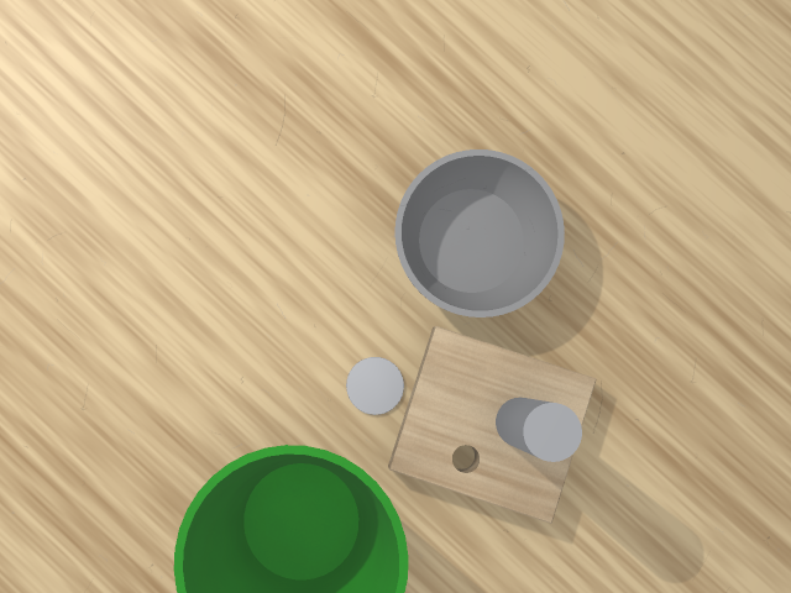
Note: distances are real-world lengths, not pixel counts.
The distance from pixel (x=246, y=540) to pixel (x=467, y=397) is 110 millimeters.
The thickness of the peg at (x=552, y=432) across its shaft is 21 millimeters.
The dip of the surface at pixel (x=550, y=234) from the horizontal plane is 76°.
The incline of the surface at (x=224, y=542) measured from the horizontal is 82°.
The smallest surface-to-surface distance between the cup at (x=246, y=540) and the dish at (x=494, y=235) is 74 millimeters.
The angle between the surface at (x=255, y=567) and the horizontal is 82°.
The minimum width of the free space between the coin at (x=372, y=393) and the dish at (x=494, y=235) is 34 millimeters.
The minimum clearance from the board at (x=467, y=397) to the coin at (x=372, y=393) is 4 millimeters.
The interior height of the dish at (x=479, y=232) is 24 millimeters.
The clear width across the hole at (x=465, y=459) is 11 millimeters.
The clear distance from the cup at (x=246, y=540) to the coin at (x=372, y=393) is 25 millimeters.
